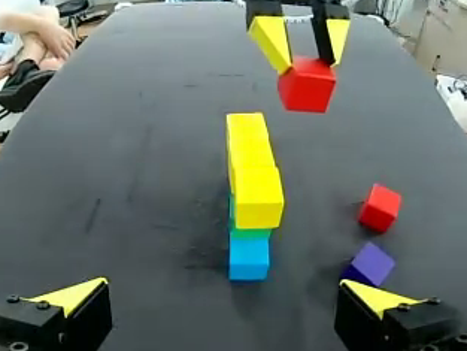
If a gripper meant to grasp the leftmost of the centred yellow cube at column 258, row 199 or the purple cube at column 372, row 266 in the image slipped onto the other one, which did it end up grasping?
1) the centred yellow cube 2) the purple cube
2)
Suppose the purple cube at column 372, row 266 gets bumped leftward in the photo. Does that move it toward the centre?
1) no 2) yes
2)
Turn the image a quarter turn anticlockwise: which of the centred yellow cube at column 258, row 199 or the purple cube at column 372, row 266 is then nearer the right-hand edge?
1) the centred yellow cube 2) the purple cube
2)
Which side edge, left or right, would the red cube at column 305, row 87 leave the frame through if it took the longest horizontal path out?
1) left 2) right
1)
